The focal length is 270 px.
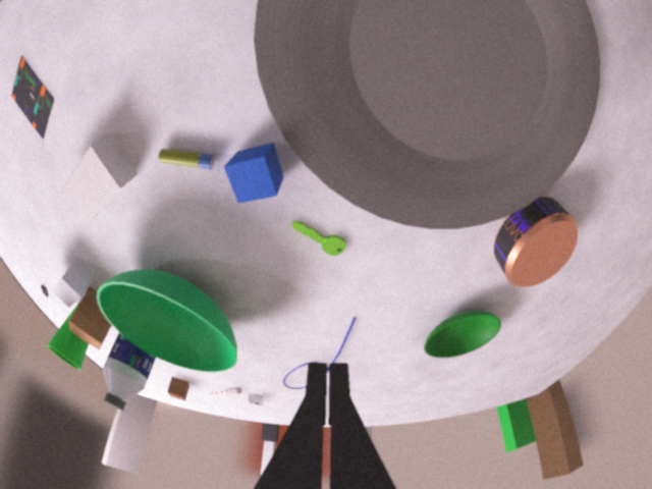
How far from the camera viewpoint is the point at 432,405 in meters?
0.549

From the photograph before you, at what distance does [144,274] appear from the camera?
0.200 m

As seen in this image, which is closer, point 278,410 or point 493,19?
point 493,19

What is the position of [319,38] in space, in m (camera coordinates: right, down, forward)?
(-0.004, -0.112, 0.113)

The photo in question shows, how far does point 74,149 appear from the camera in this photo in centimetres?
15.5

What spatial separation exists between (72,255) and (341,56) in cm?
39.4

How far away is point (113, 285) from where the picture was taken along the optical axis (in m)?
0.223

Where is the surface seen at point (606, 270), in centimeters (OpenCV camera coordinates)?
(42.0, 3.9, 23.5)

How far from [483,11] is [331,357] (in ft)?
1.318

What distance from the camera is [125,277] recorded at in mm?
189

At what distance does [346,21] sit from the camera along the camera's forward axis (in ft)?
0.360

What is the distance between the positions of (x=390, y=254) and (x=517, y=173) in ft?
0.410

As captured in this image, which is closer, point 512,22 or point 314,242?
point 512,22

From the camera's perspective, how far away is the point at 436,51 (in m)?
0.117

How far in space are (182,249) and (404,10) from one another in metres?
0.258

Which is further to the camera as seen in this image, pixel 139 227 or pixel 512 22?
pixel 139 227

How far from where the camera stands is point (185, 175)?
0.588 feet
